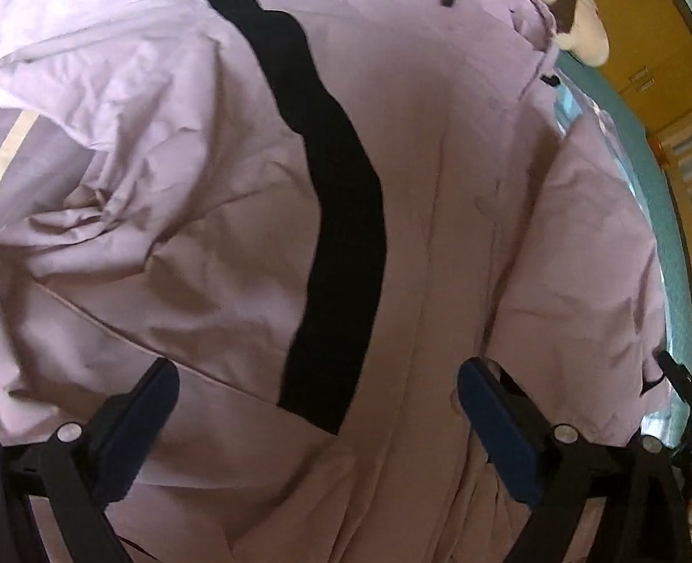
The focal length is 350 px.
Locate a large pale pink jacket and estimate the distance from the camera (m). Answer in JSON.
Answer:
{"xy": [180, 217], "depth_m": 0.142}

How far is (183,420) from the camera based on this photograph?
116mm

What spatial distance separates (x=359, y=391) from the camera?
17.1 centimetres

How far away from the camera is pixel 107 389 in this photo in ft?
0.337

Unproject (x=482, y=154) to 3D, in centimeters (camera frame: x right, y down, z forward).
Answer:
(12.1, -10.9, 27.8)

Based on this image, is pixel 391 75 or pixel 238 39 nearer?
pixel 238 39

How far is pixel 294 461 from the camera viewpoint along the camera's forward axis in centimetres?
13.9

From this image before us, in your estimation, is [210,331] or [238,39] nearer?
[210,331]

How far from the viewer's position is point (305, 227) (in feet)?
0.601

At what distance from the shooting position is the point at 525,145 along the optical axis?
31.1 cm

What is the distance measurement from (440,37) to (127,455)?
38.8cm

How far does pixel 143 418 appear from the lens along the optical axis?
7.9 centimetres

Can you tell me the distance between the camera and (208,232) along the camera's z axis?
15.2 centimetres

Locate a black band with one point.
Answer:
(339, 217)

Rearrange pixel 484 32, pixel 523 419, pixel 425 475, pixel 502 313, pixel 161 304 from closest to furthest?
pixel 523 419, pixel 161 304, pixel 425 475, pixel 502 313, pixel 484 32

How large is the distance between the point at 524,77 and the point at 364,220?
0.295 meters

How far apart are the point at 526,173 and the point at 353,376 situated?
26.4 cm

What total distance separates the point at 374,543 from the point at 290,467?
0.237 ft

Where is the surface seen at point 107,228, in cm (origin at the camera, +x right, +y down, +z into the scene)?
(-9.9, -2.1, 12.2)
